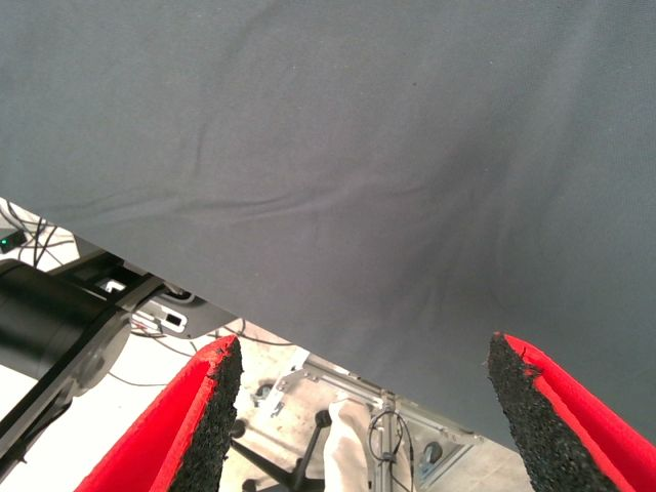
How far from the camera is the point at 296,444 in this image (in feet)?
5.908

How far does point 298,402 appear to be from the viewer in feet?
5.600

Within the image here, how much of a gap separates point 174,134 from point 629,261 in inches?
10.43

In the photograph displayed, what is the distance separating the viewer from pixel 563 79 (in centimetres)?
18.6

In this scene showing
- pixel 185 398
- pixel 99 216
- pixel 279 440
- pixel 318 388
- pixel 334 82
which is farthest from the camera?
pixel 279 440

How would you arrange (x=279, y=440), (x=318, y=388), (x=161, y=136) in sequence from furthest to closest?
(x=279, y=440), (x=318, y=388), (x=161, y=136)

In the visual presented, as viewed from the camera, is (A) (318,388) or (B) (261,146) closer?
(B) (261,146)

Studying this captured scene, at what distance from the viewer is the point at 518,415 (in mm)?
84

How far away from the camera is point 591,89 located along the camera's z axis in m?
0.187

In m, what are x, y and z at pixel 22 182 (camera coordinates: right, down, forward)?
(-0.190, -0.043, 0.239)

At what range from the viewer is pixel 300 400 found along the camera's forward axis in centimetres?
170.2

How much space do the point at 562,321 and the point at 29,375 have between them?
0.594 m

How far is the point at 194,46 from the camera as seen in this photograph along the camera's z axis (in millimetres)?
197

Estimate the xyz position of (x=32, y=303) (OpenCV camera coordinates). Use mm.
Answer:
(-383, 65, 500)

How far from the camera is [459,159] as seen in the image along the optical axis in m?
0.207

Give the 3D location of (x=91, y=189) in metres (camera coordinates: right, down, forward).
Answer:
(-0.144, -0.039, 0.236)

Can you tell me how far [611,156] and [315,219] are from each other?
0.158m

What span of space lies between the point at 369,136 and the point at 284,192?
5.6cm

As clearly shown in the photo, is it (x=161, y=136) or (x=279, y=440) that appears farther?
(x=279, y=440)

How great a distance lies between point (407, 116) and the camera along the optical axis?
0.659 feet

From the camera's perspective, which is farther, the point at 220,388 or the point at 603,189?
the point at 603,189

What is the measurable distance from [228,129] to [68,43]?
91 millimetres

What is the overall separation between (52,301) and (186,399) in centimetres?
55.2
